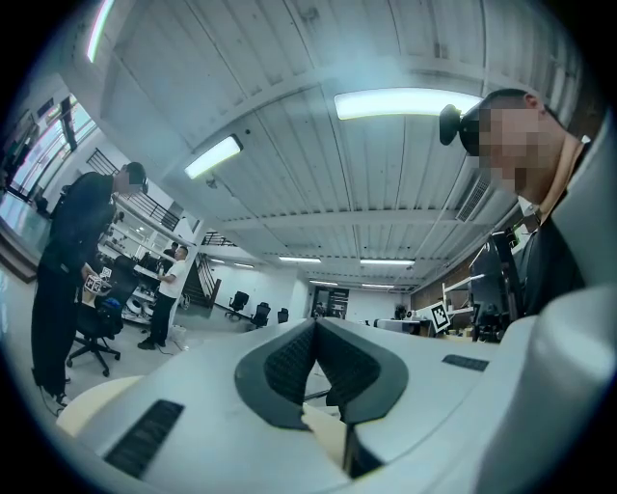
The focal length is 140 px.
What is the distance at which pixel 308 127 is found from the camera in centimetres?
126.6

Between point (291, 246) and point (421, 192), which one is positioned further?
point (291, 246)

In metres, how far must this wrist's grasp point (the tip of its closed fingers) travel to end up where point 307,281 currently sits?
5.68

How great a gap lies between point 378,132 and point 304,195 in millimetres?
1357

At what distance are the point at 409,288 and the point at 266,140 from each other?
6.29 meters

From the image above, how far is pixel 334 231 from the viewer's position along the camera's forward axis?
117.51 inches

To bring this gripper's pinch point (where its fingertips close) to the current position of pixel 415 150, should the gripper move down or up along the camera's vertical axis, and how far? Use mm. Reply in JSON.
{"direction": "up", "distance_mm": 1061}

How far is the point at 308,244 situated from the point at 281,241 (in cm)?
77.0

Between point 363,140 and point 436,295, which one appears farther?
point 436,295

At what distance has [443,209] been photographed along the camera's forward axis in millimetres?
1500

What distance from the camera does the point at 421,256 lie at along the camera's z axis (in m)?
3.22

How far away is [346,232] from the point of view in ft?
9.66

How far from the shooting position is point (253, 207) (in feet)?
9.10

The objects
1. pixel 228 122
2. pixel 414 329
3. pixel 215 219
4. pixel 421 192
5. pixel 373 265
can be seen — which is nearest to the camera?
pixel 414 329

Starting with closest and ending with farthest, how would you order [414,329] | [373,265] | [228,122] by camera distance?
[414,329], [228,122], [373,265]

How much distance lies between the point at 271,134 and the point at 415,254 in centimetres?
372.9

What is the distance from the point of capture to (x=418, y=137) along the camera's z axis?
1.05 m

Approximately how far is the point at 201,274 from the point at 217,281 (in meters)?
1.48

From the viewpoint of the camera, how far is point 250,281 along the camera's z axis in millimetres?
5351

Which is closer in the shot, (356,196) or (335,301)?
(356,196)

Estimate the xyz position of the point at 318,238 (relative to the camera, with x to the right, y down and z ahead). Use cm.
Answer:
(19.9, -13.8, 340.6)

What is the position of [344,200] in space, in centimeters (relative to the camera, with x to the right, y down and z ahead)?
(52.9, -68.4, 215.2)

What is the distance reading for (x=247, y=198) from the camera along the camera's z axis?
8.266ft

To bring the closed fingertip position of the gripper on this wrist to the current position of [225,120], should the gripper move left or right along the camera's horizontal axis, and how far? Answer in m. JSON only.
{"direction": "left", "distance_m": 0.860}

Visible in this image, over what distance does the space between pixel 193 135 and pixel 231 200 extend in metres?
1.13

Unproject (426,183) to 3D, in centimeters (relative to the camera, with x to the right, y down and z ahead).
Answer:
(150.1, -78.6, 150.3)

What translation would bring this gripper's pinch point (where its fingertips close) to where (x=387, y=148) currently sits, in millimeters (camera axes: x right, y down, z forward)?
(810, -1083, 1167)
